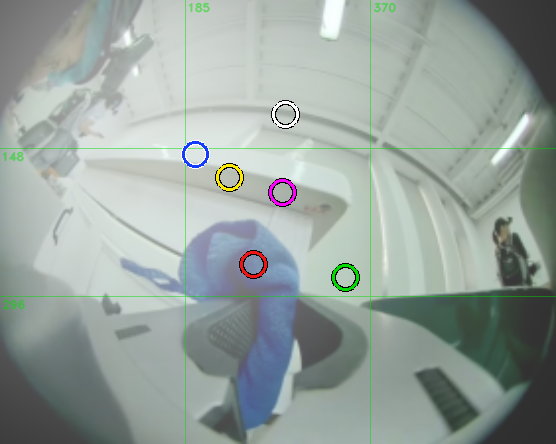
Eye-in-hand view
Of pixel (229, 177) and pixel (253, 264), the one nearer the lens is pixel (253, 264).
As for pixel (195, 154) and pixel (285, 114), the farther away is pixel (285, 114).
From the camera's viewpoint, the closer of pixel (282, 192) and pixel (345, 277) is pixel (282, 192).
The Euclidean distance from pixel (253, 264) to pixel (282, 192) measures 9.3 centimeters.
